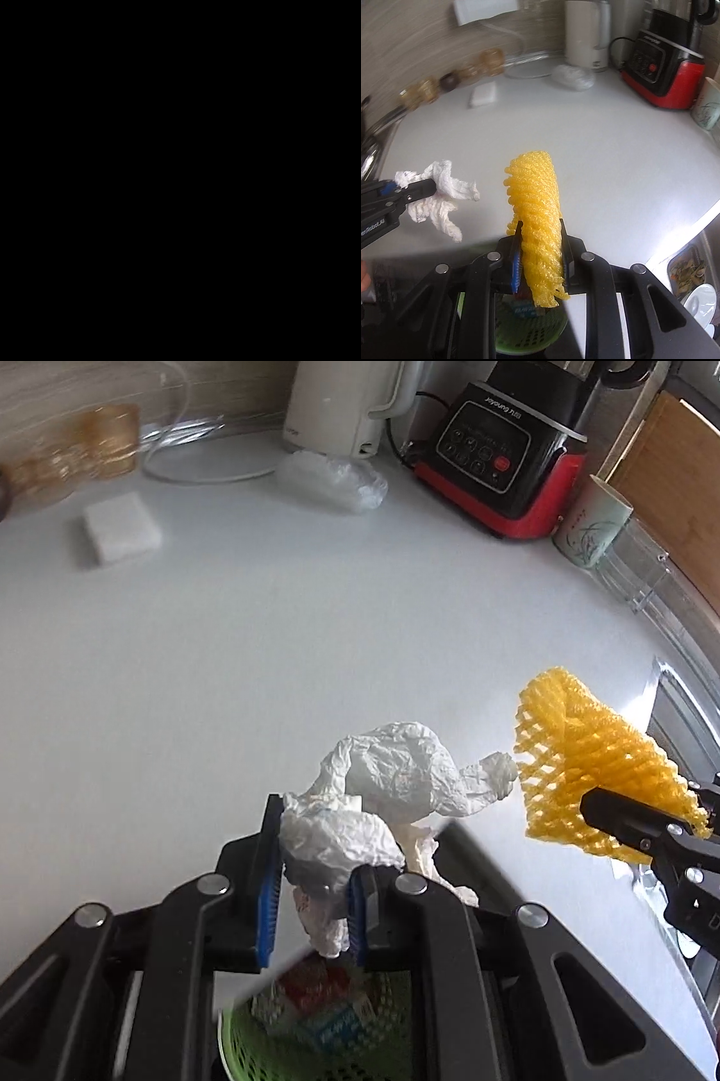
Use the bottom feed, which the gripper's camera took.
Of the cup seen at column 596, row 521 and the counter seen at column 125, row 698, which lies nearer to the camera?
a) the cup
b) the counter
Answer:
b)
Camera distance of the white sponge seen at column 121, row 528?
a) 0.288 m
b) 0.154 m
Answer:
a)
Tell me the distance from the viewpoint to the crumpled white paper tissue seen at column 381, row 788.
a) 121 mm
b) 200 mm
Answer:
a)
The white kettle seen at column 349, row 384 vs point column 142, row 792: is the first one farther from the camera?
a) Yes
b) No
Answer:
a)
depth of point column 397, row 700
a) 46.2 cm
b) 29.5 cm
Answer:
b)
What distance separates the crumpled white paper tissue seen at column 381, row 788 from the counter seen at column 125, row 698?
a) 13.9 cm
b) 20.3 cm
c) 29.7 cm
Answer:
b)
